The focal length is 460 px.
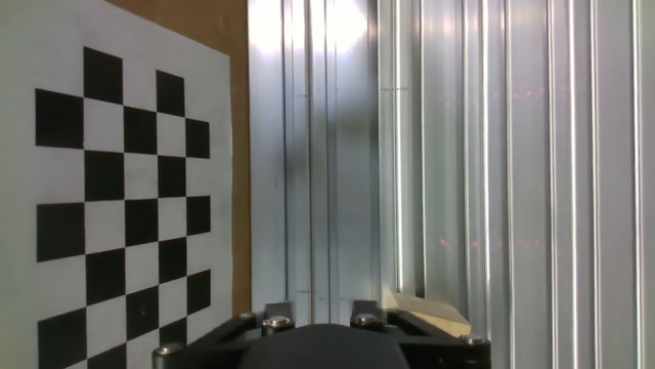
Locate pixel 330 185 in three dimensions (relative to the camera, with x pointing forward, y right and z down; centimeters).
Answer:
(42.6, 0.0, 0.4)

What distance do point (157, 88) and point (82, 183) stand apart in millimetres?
88

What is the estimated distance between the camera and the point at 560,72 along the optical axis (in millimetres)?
426

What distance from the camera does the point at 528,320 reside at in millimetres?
427

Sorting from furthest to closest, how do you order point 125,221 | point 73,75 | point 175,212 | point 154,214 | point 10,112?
point 175,212, point 154,214, point 125,221, point 73,75, point 10,112

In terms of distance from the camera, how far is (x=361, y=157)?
1.398 ft

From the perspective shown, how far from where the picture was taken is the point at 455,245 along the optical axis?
0.426 meters

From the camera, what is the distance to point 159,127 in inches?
12.43

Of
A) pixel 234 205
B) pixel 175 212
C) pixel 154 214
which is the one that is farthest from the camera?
pixel 234 205

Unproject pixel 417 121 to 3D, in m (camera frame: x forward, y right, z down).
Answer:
(0.426, 0.080, -0.054)

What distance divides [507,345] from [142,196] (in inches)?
13.43

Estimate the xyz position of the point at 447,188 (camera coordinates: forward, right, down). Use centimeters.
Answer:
(42.6, 10.8, 0.7)

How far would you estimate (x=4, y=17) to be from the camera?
0.711 feet

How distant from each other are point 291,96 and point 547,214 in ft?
0.850

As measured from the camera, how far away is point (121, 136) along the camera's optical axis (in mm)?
284

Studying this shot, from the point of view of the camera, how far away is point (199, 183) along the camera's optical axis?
14.04 inches

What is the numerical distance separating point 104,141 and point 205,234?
11.6 cm

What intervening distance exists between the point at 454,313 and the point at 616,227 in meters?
0.173

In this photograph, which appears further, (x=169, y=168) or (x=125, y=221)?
(x=169, y=168)

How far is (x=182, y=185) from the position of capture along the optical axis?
1.110 ft

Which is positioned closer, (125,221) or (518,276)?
(125,221)

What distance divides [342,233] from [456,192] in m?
0.112

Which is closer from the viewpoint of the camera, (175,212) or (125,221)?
(125,221)
